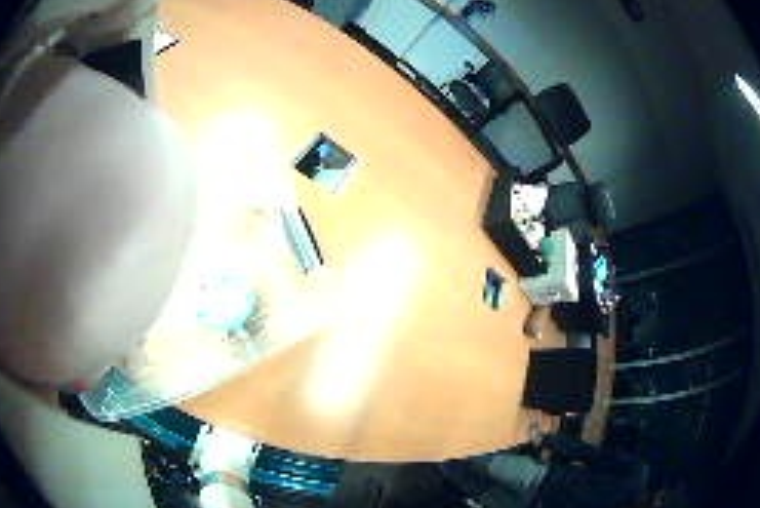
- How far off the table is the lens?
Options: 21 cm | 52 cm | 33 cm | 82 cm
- 52 cm
